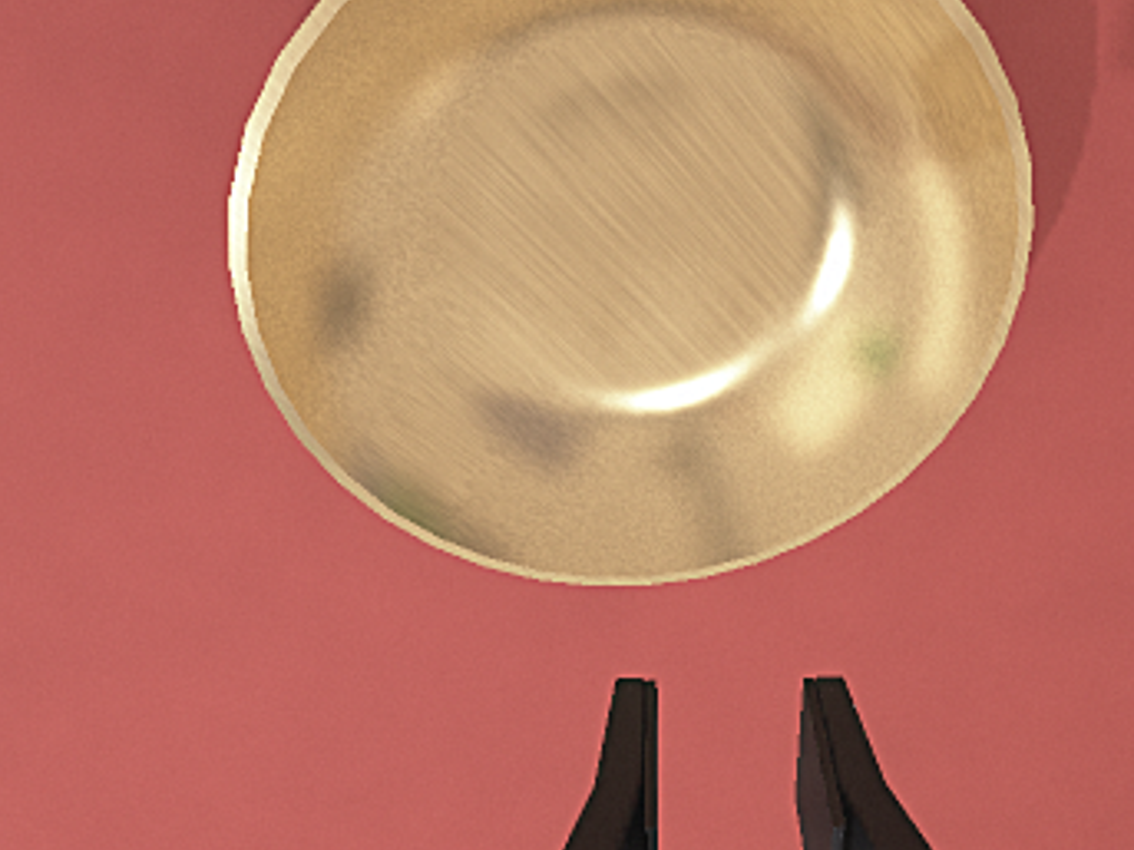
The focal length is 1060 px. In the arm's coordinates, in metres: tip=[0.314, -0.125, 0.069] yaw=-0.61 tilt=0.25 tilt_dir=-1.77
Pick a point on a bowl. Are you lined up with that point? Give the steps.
Bowl: pixel (629, 233)
Going straight down, the gripper lands at: (643, 296)
Offset right in the picture ≈ -0.003 m
Offset up in the picture ≈ 0.016 m
Picture right, in the arm's axes = (cos(yaw), sin(yaw)) = (cos(-0.61), sin(-0.61)) = (0.820, -0.573)
Picture up, in the arm's axes = (-sin(yaw), cos(yaw)) = (0.573, 0.820)
Move = offset right · picture right + offset up · picture up = -0.003 · (0.820, -0.573) + 0.016 · (0.573, 0.820) = (0.007, 0.015) m
New position = tip + move = (0.314, -0.125) + (0.007, 0.015) = (0.321, -0.110) m
Distance to move = √(0.007² + 0.015²) = 0.017 m
Lined up (within 0.02 m)? 0.017 < 0.02, so yes
